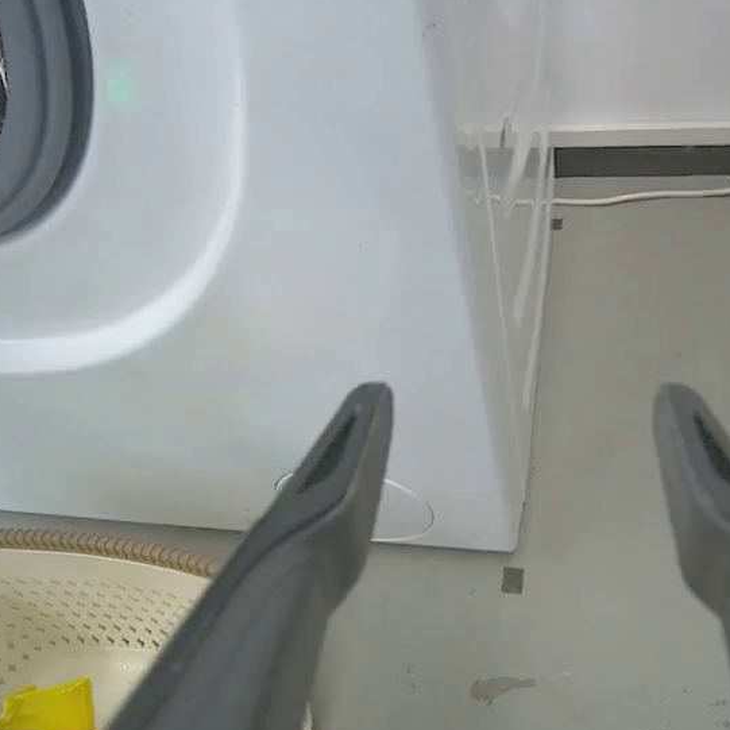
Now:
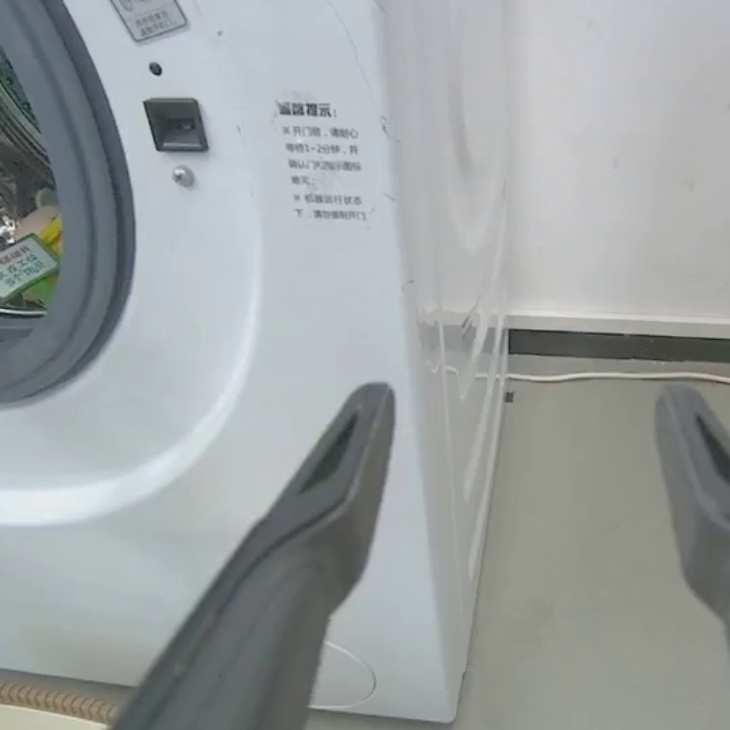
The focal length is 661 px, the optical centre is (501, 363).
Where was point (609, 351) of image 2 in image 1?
[666, 167]
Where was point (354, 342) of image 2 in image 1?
[373, 115]
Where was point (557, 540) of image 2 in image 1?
[615, 372]
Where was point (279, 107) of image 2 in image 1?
out of view
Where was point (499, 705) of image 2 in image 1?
[560, 535]
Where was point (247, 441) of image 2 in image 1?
[260, 261]
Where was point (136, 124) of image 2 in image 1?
out of view
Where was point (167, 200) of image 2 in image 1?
out of view
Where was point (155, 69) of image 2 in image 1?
out of view
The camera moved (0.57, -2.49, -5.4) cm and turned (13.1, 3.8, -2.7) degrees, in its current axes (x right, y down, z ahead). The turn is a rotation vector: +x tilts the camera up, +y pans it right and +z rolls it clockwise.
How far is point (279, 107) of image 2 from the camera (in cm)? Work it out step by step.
In image 1: out of view, so can't triangulate
Depth by eye ≈ 24.6 cm
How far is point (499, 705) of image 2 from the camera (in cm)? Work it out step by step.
In image 1: (560, 535)
Lens distortion: small
With the camera's turn undone = (560, 535) rotated by (-13.1, -3.8, 2.7) degrees = (507, 711)
Parallax in x = 507 − 499 = 8 px, too small to triangulate
Depth by eye ≈ 55.8 cm
